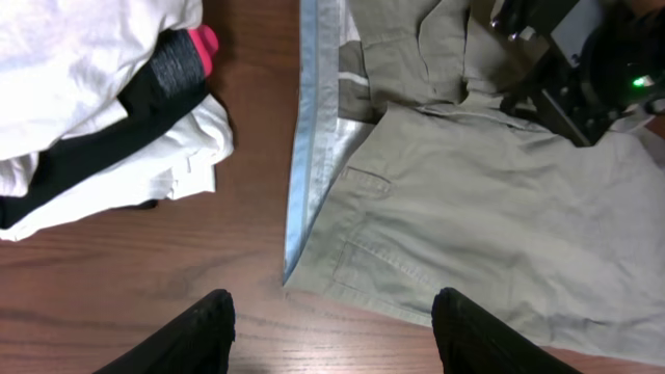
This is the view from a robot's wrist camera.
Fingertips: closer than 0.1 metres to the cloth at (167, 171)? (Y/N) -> N
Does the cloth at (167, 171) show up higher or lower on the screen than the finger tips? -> higher
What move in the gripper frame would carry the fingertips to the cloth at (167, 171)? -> left: 0.147 metres; down: 0.046 metres; forward: 0.199 metres
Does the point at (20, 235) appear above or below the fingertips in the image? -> above
